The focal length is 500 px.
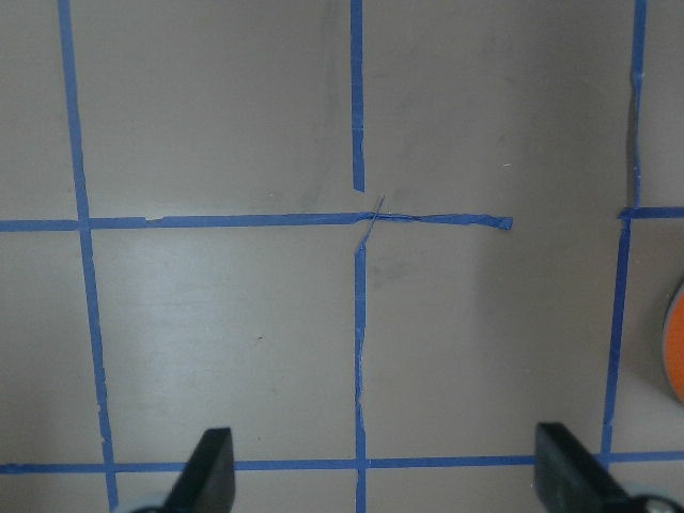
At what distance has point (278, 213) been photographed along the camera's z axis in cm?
43.5

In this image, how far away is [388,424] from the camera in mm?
466

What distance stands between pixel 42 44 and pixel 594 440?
0.606m

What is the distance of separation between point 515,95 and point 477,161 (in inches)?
2.48

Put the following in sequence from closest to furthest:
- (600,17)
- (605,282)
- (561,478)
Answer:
(561,478)
(600,17)
(605,282)

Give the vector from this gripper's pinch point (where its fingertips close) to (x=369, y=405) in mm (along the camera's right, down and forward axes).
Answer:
(12, 80, 303)

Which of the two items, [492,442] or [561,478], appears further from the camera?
[492,442]

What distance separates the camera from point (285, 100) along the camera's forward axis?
1.377ft

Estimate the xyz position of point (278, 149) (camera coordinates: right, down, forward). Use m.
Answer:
(-0.056, -0.094, 0.426)

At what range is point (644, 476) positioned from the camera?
1.556 feet

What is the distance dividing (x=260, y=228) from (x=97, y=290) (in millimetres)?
158

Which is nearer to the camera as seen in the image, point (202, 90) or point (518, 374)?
point (202, 90)

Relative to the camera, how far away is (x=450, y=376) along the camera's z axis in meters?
0.459

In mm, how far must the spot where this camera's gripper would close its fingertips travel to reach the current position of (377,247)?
288

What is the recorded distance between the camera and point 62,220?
0.436m

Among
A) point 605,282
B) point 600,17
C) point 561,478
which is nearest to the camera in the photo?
point 561,478

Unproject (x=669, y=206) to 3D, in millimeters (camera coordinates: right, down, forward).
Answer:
(286, -45, 434)

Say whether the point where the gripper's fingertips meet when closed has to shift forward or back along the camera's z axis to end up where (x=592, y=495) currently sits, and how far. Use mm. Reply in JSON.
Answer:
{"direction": "back", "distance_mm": 49}

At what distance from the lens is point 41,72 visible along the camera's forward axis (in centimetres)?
41.6

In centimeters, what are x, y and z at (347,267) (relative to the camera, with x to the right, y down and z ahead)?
(0.4, 0.8, 44.2)

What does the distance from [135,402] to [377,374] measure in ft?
0.747

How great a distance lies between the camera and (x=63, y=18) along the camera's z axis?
0.409 meters

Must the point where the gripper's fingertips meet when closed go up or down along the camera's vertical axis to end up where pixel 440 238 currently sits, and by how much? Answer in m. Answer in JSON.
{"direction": "up", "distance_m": 0.075}

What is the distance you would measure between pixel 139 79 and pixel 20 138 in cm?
11.6

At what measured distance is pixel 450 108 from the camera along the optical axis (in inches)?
16.57

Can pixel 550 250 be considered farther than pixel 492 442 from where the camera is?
No

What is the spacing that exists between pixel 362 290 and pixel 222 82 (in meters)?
0.214
